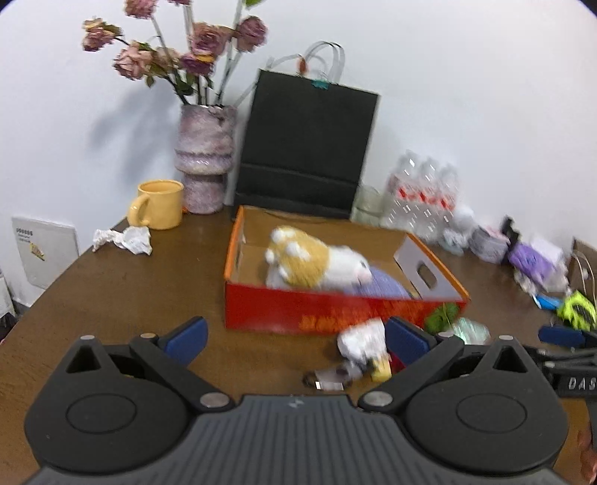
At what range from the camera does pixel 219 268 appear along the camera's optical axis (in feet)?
1.385

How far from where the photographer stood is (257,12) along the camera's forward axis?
47.3cm

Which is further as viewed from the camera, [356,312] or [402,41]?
[402,41]

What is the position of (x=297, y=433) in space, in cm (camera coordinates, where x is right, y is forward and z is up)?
(0.0, 4.8, -3.8)

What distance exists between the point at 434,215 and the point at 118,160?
878mm

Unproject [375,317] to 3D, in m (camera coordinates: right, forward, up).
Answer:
(0.094, 0.321, -0.081)

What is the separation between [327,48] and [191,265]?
559 mm

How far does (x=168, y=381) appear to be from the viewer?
0.210 feet

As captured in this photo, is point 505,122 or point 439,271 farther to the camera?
point 505,122

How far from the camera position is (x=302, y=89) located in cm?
49.0

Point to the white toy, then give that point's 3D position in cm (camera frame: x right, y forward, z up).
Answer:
(363,347), at (6.9, 26.8, -10.0)

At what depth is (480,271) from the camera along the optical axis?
0.619m

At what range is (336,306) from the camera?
0.304 m

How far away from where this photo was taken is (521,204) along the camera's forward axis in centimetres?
70.3

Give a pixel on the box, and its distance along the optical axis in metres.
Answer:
(298, 309), 0.302 metres

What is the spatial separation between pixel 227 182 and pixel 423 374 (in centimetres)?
63.4

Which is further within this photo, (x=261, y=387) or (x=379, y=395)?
(x=261, y=387)

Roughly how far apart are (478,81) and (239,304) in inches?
31.55

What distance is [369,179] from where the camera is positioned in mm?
679
